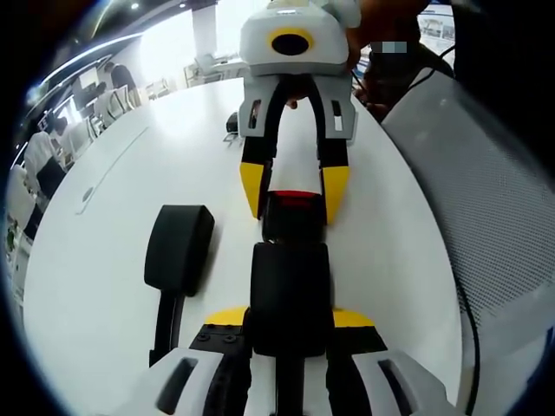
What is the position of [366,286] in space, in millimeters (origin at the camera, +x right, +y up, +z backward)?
(66, -53, -133)

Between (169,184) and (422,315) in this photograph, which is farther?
(169,184)

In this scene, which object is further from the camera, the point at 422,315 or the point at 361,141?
the point at 361,141

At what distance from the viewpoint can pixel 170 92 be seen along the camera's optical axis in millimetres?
2676

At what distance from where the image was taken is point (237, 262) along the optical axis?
0.146 m

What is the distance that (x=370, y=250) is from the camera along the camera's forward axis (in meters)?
0.151

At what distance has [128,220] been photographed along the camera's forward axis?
16.9 cm

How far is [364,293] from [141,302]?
0.645 ft

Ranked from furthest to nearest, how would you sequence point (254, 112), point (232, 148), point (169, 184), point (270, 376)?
point (232, 148) → point (169, 184) → point (254, 112) → point (270, 376)

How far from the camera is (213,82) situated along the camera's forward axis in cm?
56.2

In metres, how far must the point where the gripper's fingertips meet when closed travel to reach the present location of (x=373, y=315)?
0.067

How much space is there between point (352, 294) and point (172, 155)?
30.5 centimetres

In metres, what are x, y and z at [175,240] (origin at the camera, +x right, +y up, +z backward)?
(-0.085, -0.014, -0.123)

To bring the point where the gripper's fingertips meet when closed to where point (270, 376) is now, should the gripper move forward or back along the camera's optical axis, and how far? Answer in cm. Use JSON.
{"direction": "back", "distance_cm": 2.1}

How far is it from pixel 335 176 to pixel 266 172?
56mm

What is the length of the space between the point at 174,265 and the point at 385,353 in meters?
0.139

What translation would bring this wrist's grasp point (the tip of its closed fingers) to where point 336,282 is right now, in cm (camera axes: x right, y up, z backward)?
(3.7, 1.1, -2.1)

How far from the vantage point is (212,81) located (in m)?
1.658

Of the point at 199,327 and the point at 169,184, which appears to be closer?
the point at 199,327

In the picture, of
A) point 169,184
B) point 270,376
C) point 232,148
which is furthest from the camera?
point 232,148

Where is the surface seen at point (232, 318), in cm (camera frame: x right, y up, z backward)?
(-2.9, -5.3, -8.8)

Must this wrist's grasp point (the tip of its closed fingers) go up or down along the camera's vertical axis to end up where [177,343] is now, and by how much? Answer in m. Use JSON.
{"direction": "down", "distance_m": 0.038}

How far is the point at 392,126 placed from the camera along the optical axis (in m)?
0.281

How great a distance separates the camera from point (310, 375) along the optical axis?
0.312ft

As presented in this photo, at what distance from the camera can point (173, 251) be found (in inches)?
4.69

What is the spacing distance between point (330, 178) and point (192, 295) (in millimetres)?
144

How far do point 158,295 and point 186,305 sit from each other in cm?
3.2
